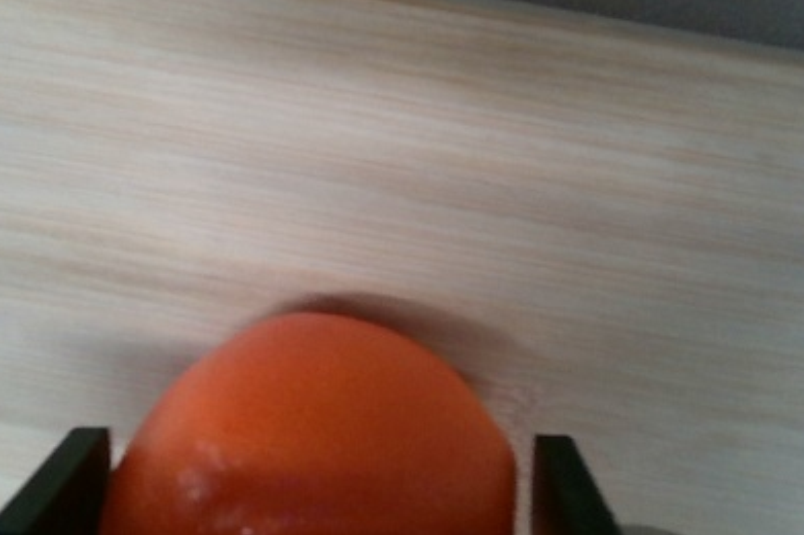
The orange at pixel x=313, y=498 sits forty-seven millimetres from the gripper's fingertips.
